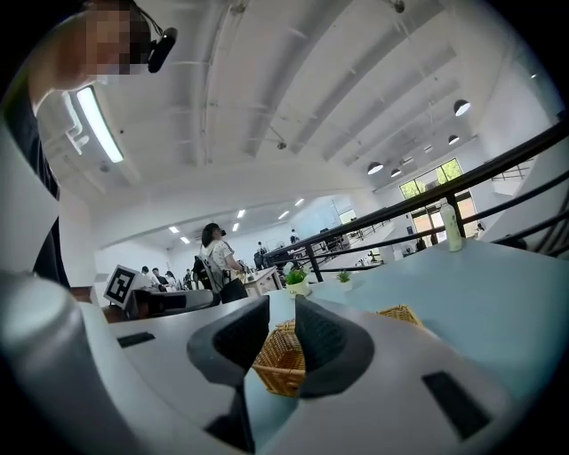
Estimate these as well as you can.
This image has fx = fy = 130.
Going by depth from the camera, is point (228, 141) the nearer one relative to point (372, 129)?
Yes

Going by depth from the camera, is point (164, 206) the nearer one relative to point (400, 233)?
Yes

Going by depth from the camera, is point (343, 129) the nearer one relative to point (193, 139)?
No

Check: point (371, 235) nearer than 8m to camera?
Yes

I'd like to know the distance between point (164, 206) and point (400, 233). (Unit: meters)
8.74

